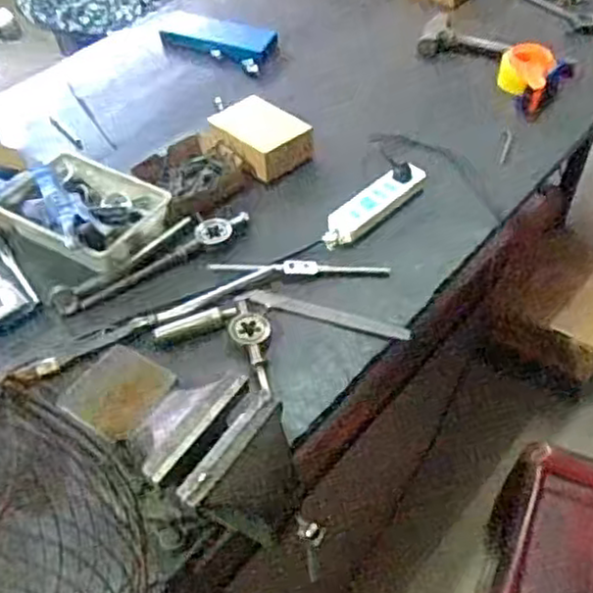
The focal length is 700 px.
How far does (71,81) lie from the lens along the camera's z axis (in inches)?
59.83

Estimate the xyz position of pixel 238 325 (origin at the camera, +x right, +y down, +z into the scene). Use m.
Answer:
(-0.084, 0.044, 1.032)

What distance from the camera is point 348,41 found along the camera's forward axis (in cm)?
156.7

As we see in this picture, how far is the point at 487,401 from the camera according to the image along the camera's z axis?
1586 mm

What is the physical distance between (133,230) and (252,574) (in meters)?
0.683

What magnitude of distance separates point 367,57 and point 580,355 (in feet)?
2.643

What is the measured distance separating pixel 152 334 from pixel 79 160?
0.389 m

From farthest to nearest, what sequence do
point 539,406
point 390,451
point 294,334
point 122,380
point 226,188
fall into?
point 539,406, point 390,451, point 226,188, point 294,334, point 122,380

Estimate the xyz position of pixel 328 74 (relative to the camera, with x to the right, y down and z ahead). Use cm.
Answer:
(6.8, -45.7, 149.2)

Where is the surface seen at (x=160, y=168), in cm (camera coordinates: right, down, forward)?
(-23.7, -22.2, 126.1)

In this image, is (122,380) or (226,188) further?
(226,188)

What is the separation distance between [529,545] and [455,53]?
101.1 cm

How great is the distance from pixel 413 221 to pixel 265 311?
0.324 meters

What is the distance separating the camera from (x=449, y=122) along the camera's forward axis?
136.0cm

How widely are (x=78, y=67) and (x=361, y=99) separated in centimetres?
61.6

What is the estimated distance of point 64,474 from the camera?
2.462 ft

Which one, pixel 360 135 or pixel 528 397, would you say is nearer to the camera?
pixel 360 135

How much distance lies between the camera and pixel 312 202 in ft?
4.070

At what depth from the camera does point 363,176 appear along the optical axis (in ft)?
4.166

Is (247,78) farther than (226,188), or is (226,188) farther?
(247,78)

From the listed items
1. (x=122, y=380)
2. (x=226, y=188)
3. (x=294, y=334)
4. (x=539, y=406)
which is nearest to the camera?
(x=122, y=380)

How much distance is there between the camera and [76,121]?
144.1 cm

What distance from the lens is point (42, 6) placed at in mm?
1728
